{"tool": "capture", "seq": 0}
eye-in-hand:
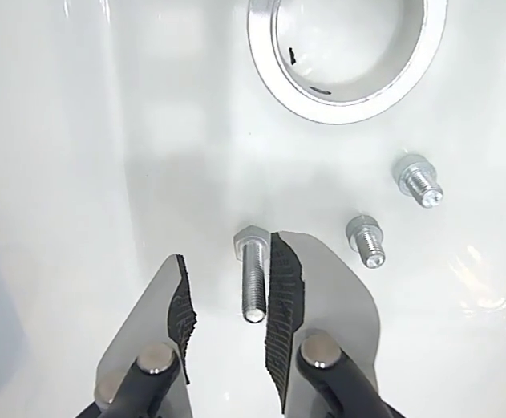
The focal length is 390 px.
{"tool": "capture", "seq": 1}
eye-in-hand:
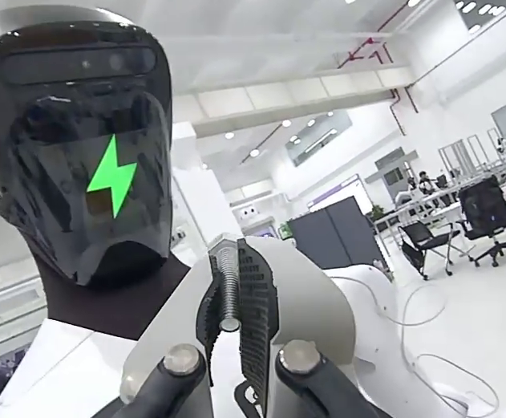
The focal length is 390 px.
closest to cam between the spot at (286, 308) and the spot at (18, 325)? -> the spot at (286, 308)
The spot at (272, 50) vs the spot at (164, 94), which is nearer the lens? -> the spot at (164, 94)
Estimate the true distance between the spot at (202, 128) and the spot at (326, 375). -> 548.1 cm
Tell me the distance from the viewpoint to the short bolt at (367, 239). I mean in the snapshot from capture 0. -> 13.5 cm
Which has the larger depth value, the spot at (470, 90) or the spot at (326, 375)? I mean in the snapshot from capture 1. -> the spot at (470, 90)
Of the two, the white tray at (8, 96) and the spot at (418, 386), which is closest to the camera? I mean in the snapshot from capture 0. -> the white tray at (8, 96)
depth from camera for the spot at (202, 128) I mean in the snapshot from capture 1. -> 539.8 cm
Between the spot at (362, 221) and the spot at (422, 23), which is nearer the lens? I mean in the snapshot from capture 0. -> the spot at (422, 23)
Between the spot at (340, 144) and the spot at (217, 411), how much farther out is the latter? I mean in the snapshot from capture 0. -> 7.6 cm
